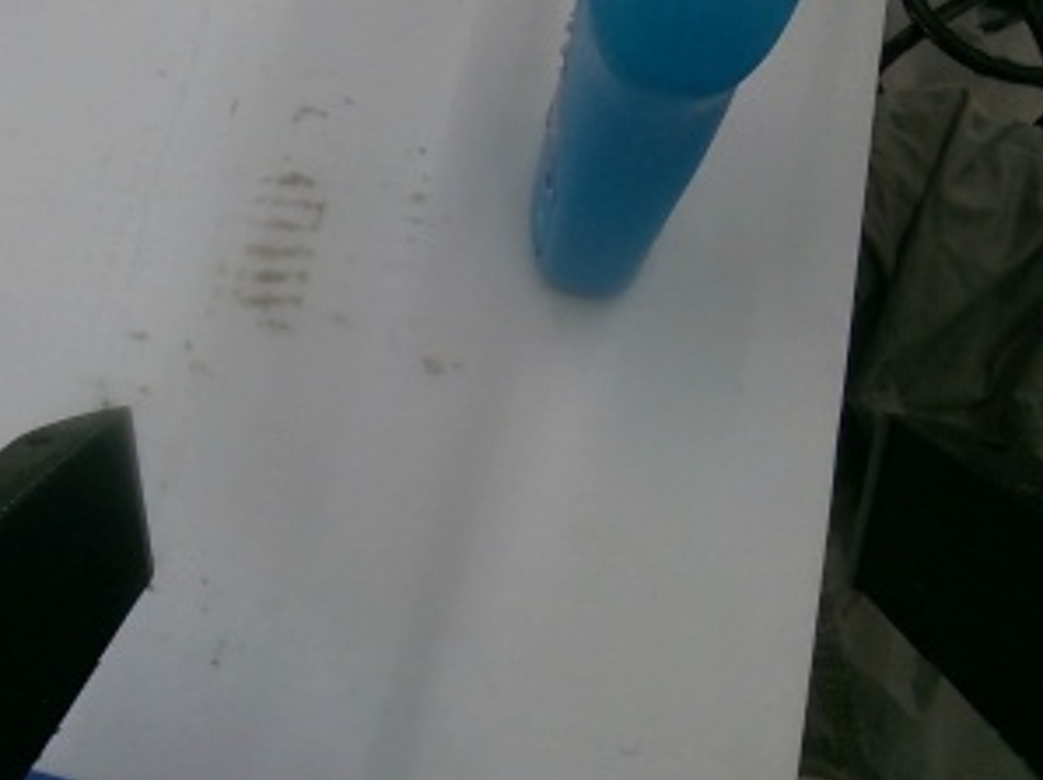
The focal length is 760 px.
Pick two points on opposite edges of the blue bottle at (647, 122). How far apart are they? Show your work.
Real size ≈ 4.4 cm
Opposite edges: (566, 74), (701, 155)
Apparent size = √((701 − 566)² + (155 − 74)²) = 157 px
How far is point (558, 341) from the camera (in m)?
0.311
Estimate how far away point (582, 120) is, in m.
0.211
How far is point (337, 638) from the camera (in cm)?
29.3
